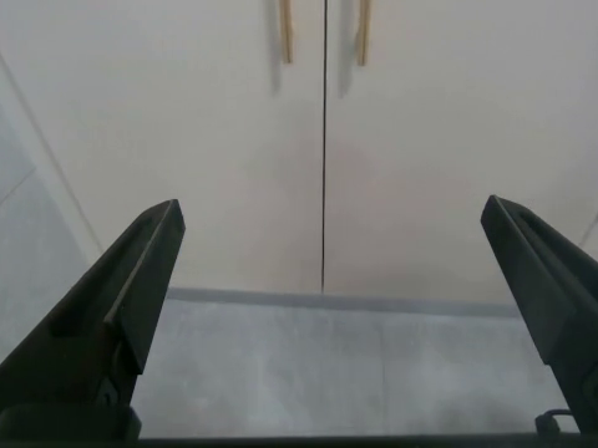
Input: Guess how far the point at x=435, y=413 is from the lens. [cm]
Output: Around 74.0 centimeters.
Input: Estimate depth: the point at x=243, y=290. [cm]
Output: Around 79.2 centimeters.
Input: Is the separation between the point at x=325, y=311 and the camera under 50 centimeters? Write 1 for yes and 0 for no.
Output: 0
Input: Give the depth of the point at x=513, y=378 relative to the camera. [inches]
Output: Around 30.8 inches.
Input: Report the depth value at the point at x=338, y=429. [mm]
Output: Around 722 millimeters.
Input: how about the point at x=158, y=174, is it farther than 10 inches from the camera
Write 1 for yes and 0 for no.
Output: 1
